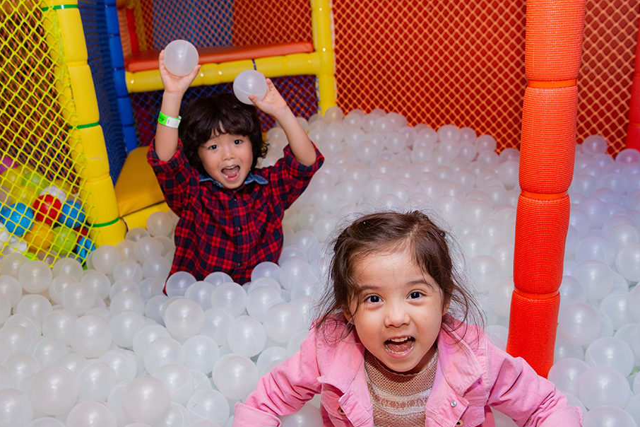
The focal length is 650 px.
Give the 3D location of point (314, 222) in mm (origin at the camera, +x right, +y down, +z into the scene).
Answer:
(-21, 34, 2407)

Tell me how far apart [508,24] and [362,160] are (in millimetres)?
913

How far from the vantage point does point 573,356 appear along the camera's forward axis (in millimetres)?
1632

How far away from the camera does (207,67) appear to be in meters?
3.10

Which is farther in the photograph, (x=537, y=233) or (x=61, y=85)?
(x=61, y=85)

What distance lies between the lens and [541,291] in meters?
1.36

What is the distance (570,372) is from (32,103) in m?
2.51

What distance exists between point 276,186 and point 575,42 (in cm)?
111

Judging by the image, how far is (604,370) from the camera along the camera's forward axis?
140cm

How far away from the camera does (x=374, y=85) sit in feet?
11.2

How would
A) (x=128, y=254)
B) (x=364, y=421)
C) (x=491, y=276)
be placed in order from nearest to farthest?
(x=364, y=421)
(x=491, y=276)
(x=128, y=254)

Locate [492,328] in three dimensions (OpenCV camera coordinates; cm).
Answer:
(44, 29, 166)

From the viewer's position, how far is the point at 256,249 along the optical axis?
6.91 feet

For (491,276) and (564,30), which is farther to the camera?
(491,276)

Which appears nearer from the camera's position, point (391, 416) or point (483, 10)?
point (391, 416)

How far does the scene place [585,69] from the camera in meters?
3.02

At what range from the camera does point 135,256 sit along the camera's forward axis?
7.54 ft

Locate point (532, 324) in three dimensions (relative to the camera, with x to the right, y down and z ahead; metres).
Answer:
(0.45, 0.24, 1.40)

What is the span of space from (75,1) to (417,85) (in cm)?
179

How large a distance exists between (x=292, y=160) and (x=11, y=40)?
1.55m

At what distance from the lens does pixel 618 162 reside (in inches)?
110

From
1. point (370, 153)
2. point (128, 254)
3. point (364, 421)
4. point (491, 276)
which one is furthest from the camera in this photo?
point (370, 153)

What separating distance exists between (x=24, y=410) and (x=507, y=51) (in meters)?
2.57
